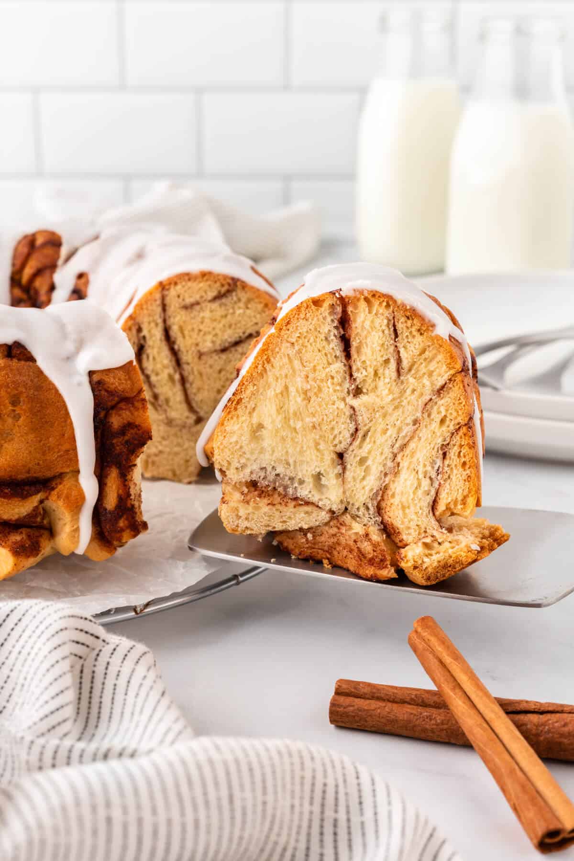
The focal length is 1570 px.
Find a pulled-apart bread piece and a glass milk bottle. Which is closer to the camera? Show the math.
Pulled-apart bread piece: pixel (358, 431), depth ≈ 50.4 cm
Glass milk bottle: pixel (408, 146), depth ≈ 85.7 cm
Depths: 50.4 < 85.7
Closer to the camera: pulled-apart bread piece
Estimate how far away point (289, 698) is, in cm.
46.3
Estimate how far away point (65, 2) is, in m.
0.973
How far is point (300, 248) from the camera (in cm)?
88.4
